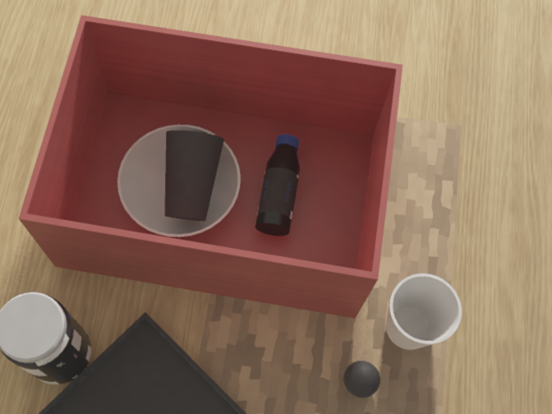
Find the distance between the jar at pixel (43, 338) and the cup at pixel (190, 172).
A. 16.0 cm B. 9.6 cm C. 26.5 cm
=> C. 26.5 cm
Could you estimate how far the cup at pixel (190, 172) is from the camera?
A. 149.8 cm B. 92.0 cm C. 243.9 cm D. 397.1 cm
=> B. 92.0 cm
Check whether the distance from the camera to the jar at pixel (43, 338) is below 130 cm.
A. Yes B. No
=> A. Yes
